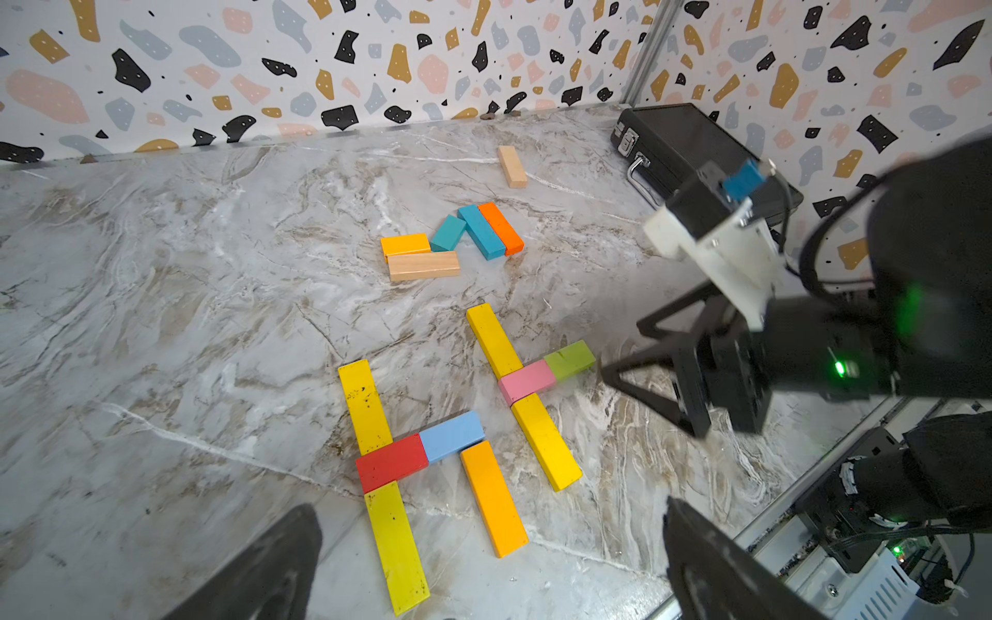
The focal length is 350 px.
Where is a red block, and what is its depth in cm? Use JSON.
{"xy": [398, 459], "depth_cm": 32.0}
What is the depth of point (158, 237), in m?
0.41
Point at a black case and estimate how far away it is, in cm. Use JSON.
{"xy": [673, 134], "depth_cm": 63.0}
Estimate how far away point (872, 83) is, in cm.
52.3
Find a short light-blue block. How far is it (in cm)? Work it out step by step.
Pixel: (460, 431)
Endpoints: (423, 448), (480, 425)
Size in the image = sqrt((480 - 423)**2 + (448 - 425)**2) = 61 px
Real size ~ 5.8 cm
Distance = focal length * real size / size in the image = 350 * 5.8 / 61 = 33.3 cm
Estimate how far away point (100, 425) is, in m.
0.31
